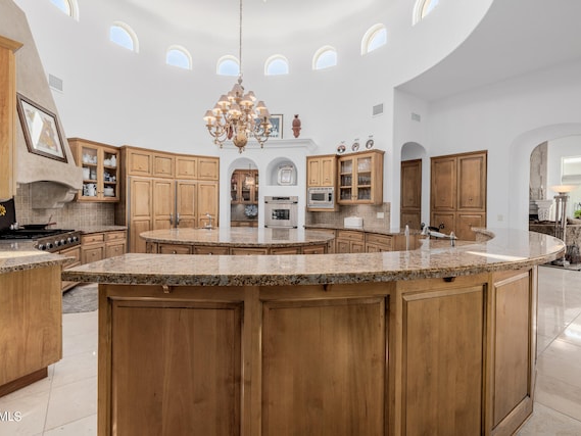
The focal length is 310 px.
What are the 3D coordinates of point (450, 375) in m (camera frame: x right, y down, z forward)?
(0.77, 0.75, 1.51)

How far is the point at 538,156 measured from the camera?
31.9 feet

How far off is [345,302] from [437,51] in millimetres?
5594

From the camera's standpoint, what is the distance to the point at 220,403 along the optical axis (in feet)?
4.08

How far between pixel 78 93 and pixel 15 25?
2.03 metres

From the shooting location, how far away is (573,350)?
297 centimetres

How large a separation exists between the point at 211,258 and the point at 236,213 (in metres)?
7.86

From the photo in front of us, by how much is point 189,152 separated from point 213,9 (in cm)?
314

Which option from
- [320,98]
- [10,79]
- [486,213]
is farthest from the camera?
[320,98]

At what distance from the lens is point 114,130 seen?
6.27 meters

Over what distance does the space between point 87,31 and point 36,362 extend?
617cm

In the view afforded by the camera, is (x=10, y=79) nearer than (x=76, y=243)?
Yes

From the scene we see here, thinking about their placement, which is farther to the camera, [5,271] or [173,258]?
[5,271]

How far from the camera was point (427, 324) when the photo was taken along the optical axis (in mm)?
1424

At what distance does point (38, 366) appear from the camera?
2.22 m

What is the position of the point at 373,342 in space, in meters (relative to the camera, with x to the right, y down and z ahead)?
(0.35, 0.53, 1.33)

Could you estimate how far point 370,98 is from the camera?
6.70m

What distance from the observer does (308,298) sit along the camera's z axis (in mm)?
1249

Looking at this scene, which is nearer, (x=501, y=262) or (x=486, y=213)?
(x=501, y=262)

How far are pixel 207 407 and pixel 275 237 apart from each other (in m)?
2.85

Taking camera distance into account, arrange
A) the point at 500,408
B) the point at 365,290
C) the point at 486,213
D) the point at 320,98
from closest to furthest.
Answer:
the point at 365,290 → the point at 500,408 → the point at 486,213 → the point at 320,98

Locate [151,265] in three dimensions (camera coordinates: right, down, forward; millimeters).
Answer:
(-575, 199, 1244)

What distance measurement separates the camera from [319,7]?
6.64 meters
